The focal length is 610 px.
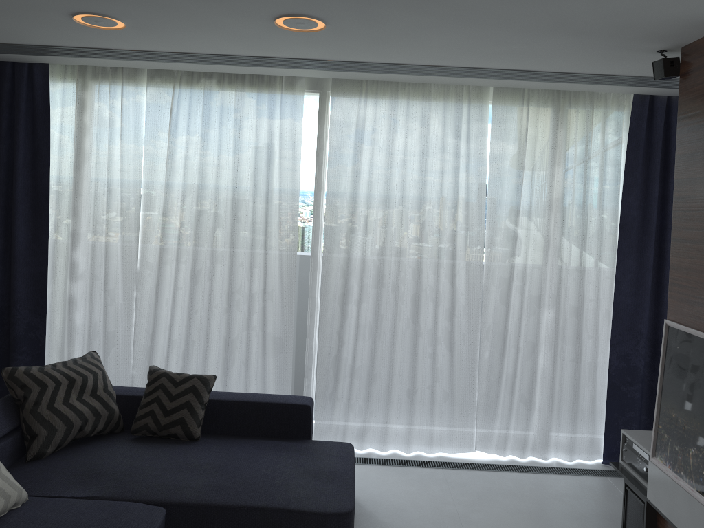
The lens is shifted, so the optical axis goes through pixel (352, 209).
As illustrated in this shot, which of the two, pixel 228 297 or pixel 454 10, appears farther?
pixel 228 297

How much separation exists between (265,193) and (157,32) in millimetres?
1362

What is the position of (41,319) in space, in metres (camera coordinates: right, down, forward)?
(-2.14, 0.76, 4.19)

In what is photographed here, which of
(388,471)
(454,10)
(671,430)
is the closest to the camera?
(454,10)

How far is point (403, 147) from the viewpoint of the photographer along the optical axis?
4186 millimetres

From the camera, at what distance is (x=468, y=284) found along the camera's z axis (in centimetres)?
418

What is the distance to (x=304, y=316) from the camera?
14.3 ft

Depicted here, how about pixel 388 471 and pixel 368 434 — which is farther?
pixel 368 434

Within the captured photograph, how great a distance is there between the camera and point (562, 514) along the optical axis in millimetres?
3445

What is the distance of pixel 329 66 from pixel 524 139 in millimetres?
1431

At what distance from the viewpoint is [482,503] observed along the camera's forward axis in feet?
11.6

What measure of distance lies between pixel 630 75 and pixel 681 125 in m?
0.78

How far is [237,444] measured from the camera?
3393 millimetres

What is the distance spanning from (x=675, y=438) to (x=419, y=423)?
1790 millimetres

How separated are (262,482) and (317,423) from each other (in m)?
1.27

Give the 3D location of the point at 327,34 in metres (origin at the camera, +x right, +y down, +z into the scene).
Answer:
(-0.12, -0.89, 3.10)

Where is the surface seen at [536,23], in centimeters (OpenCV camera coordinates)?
(84, -84, 275)

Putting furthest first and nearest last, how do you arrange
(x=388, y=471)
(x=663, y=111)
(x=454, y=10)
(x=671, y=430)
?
(x=663, y=111) → (x=388, y=471) → (x=671, y=430) → (x=454, y=10)

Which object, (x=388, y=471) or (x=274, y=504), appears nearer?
(x=274, y=504)

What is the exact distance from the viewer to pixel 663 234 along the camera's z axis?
13.7 feet

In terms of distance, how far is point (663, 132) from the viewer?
4.22 metres

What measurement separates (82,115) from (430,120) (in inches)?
94.5

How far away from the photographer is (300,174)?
13.9 feet
